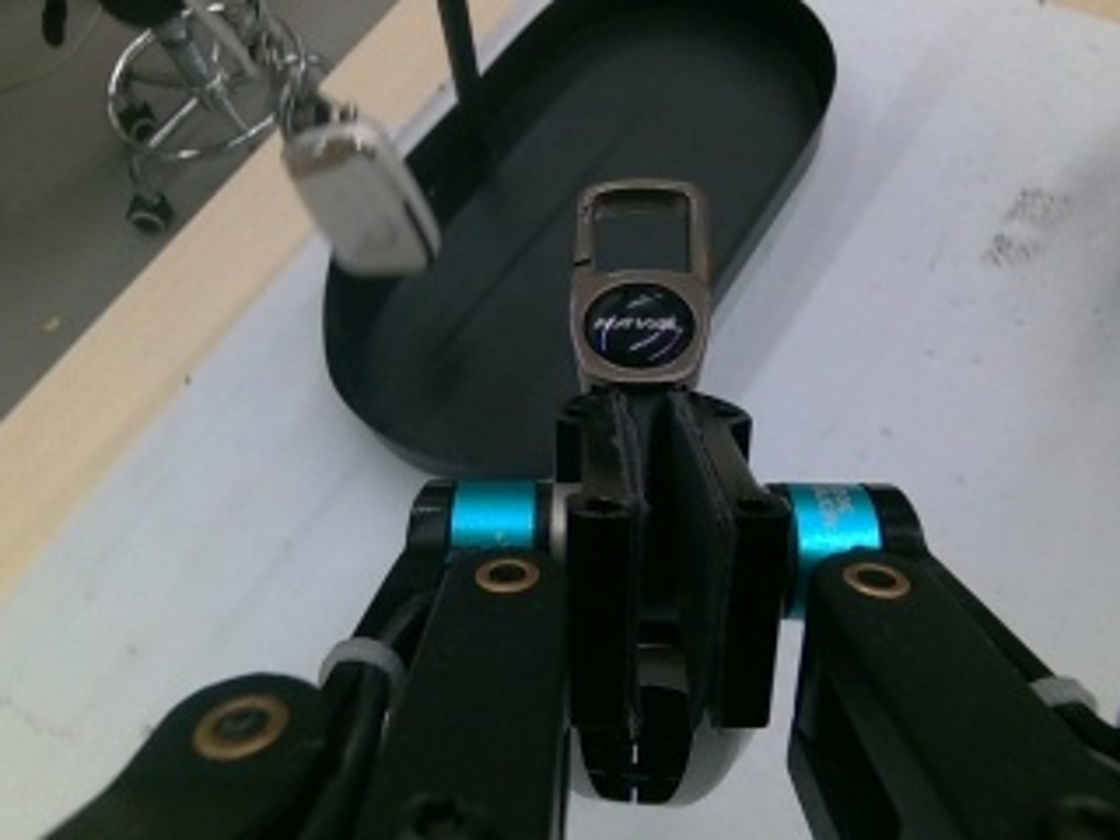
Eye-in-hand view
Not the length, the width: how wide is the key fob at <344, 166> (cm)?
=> approximately 3.7 cm
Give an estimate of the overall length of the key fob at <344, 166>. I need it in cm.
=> approximately 6.1 cm
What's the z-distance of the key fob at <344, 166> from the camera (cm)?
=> approximately 24.9 cm
